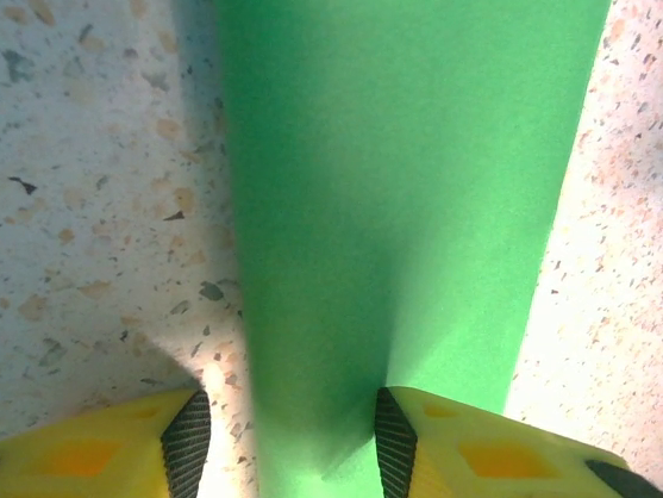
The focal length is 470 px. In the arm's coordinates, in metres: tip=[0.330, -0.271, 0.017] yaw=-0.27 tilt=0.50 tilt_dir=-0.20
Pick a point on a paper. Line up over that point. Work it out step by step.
Paper: at (401, 167)
Spot straight below the gripper: (282, 400)
Error right in the picture ≈ 0.025 m
Error up in the picture ≈ 0.046 m
Picture right, in the arm's axes = (cos(yaw), sin(yaw)) = (cos(-0.27), sin(-0.27)) = (0.964, -0.267)
Picture up, in the arm's axes = (-sin(yaw), cos(yaw)) = (0.267, 0.964)
Move = error right × picture right + error up × picture up = 0.025 × (0.964, -0.267) + 0.046 × (0.267, 0.964) = (0.036, 0.038) m
Goal = tip + move = (0.330, -0.271) + (0.036, 0.038) = (0.366, -0.233) m
Length of the move = √(0.036² + 0.038²) = 0.052 m
Already lined up (within 0.02 m)? 0.052 ≥ 0.02, so no
